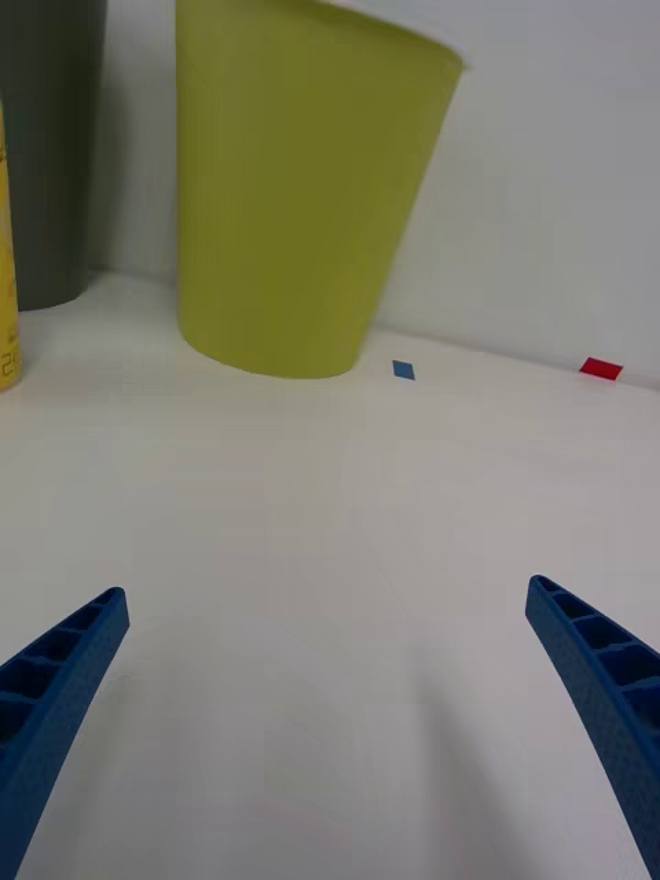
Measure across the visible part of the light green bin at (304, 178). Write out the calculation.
Real span ≈ 17.4 cm
Edges: (178, 189), (420, 189)
Apparent span = 420 - 178 = 242 px
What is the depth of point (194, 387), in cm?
37.5
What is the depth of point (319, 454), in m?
0.334
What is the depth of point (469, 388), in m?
0.489
